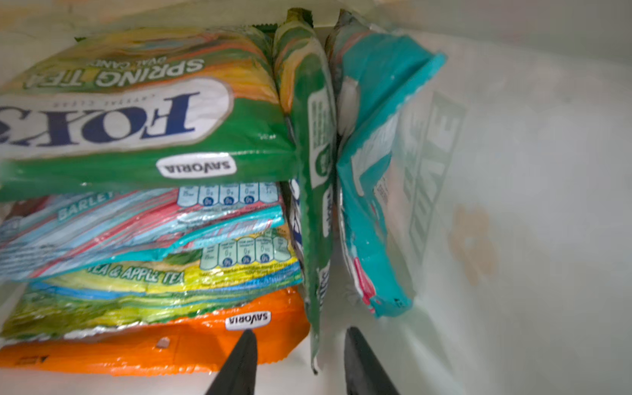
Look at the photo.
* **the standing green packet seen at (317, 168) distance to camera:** 0.086m
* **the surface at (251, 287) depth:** 0.112m
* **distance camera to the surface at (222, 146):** 0.078m
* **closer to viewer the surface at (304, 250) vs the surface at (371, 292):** the surface at (304, 250)
